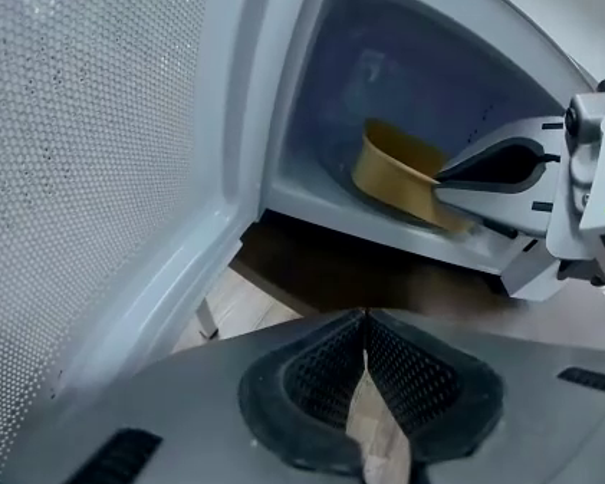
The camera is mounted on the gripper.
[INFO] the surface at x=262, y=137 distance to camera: 5.5 in
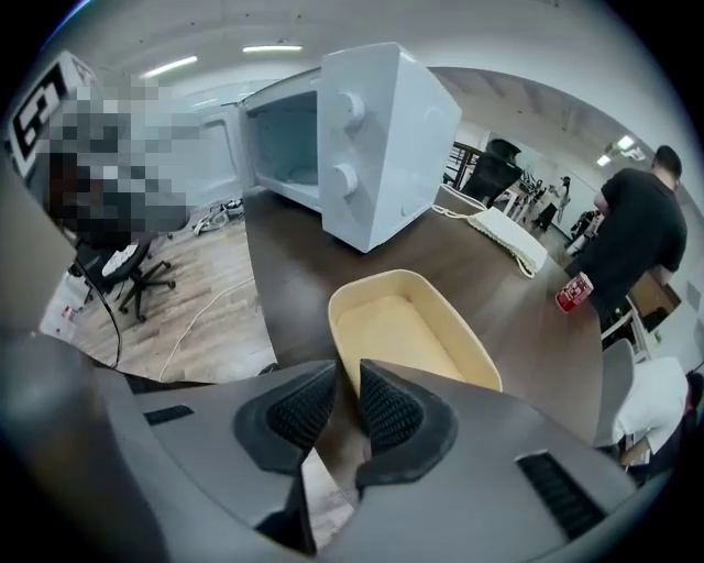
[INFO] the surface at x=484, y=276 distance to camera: 9.8 in
